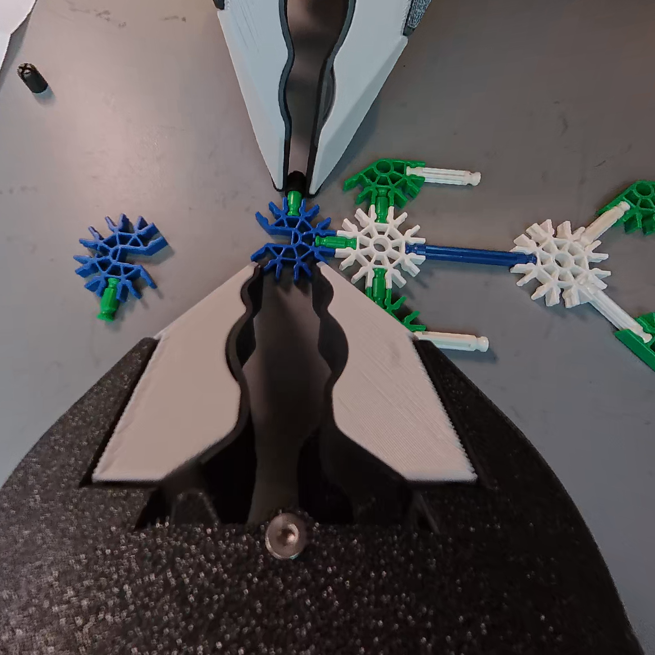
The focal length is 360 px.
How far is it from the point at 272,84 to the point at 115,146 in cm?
8.6

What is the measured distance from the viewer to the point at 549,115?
18.3 cm

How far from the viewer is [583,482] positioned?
149mm

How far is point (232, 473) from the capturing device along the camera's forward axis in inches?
2.83

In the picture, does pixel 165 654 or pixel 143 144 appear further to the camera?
pixel 143 144

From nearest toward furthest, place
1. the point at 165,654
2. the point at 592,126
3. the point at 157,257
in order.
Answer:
the point at 165,654
the point at 157,257
the point at 592,126

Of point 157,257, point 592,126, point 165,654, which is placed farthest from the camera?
point 592,126

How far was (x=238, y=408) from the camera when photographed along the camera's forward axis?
7.6 centimetres

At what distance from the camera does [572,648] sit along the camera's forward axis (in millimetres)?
48

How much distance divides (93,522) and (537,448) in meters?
0.150

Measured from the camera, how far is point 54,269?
14.3 cm

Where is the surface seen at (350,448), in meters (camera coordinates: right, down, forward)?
(0.004, 0.023, 0.071)

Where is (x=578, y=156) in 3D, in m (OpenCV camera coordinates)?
(0.117, -0.082, 0.180)

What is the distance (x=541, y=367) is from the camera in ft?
0.514

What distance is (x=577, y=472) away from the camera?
14.9 centimetres

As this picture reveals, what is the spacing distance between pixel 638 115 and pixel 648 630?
0.707 feet

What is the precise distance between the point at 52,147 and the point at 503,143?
215mm

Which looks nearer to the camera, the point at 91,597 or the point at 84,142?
the point at 91,597

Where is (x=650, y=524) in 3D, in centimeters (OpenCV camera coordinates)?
(11.5, 7.0, 14.8)

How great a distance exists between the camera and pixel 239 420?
73 millimetres

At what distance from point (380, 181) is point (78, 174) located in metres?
0.139

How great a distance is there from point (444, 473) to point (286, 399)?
8.3cm

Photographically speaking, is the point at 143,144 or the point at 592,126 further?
the point at 592,126
